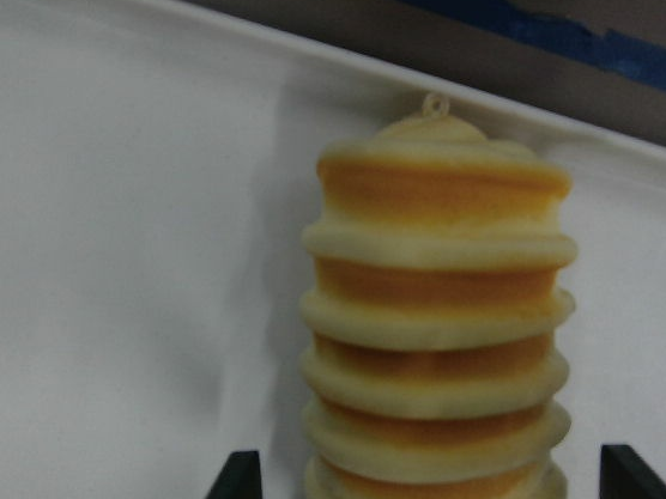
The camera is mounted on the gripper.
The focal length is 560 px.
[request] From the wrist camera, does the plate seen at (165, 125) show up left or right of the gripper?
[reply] Left.
